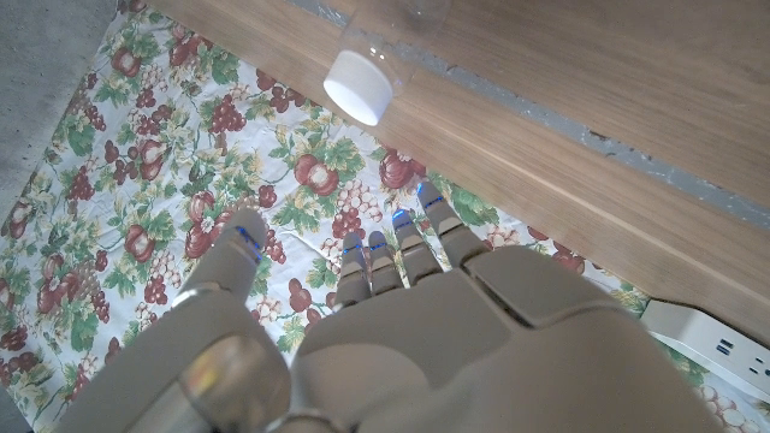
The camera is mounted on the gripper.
Operator: With view-space z negative in front of the camera, would the white power strip or the white cap located at (356, 84) have a z of smaller magnitude? Answer the white power strip or the white cap located at (356, 84).
Robot: the white cap
Operator: If someone said the white power strip is to the right of the bottle located at (383, 73) in this photo, would they be wrong?
Robot: no
Operator: Where would you grab the floral cloth located at (188, 142), its left or right side, to pull it in toward the middle of the image?
Robot: right
Operator: Does a push to the right in the image carry the white cap located at (356, 84) away from or toward the white power strip?
Robot: toward
